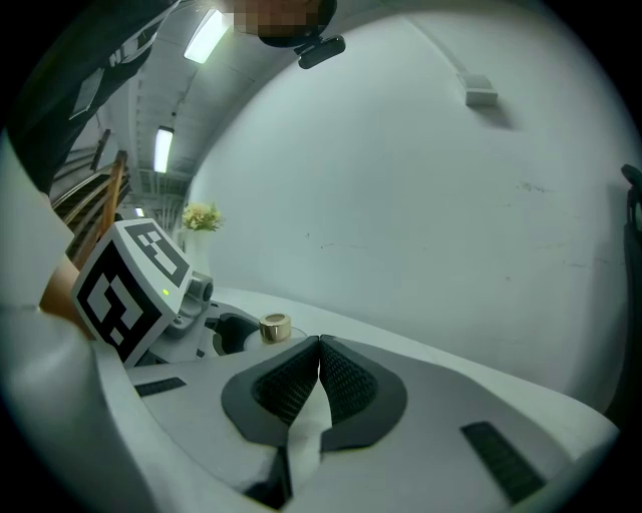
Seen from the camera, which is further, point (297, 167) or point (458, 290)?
point (297, 167)

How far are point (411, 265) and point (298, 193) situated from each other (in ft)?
1.256

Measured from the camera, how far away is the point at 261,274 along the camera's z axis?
1.983ft

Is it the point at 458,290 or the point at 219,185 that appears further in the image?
the point at 219,185

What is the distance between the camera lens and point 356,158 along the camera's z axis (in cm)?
34.0

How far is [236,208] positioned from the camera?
73.5cm

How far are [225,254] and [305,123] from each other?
81.7 cm

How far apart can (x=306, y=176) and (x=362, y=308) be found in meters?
0.413

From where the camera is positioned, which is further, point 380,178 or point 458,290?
point 380,178

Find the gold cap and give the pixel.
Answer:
(274, 327)

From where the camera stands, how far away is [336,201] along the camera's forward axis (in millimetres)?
385

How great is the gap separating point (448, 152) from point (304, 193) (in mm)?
388

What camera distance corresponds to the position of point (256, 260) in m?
0.627

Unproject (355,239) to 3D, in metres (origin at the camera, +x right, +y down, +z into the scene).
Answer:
(0.083, -0.028, 0.361)

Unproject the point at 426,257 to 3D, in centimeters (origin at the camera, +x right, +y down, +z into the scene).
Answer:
(21.2, 1.1, 26.8)

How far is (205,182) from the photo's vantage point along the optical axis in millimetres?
1178

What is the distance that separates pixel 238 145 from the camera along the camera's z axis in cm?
74.8

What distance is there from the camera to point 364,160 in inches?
12.95
